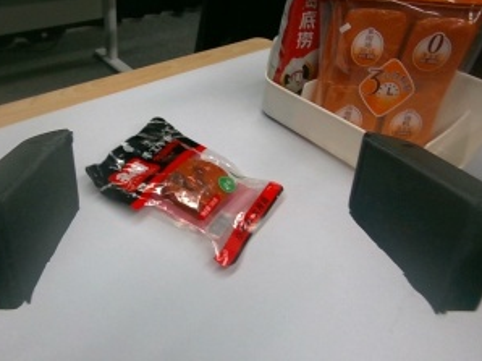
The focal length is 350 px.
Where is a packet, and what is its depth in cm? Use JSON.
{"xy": [160, 172], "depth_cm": 32.2}
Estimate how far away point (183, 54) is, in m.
2.10
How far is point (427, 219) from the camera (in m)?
0.08
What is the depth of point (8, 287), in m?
0.07
